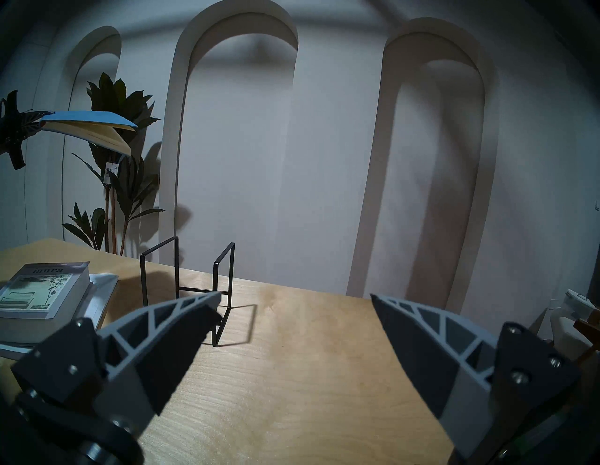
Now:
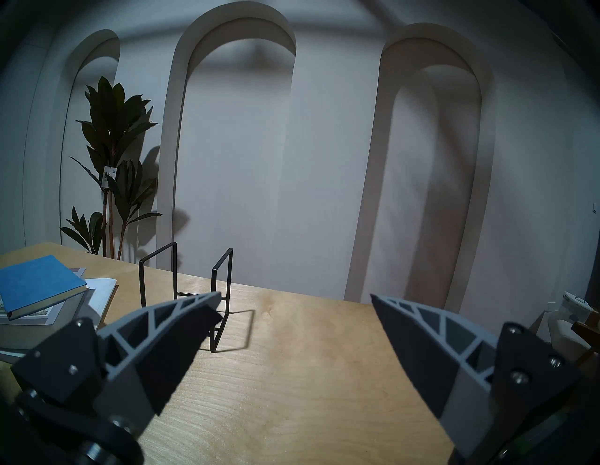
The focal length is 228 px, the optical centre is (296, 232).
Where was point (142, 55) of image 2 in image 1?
[144, 51]
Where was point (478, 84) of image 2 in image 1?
[481, 80]
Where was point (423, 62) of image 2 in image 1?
[426, 57]
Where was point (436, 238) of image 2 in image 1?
[438, 234]
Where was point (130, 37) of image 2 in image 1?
[131, 33]
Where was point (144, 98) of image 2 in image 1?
[145, 93]
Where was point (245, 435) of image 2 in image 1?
[247, 430]
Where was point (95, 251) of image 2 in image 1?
[97, 247]
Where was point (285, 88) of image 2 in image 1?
[287, 83]
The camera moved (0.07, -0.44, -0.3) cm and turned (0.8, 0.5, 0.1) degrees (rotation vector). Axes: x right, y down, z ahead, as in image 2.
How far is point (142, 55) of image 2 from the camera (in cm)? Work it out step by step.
Match in image 1: (144, 51)
Lens distortion: too large to triangulate
Estimated depth: about 126.9 cm
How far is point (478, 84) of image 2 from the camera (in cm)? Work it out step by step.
Match in image 1: (481, 80)
Lens distortion: too large to triangulate
Estimated depth: about 131.0 cm
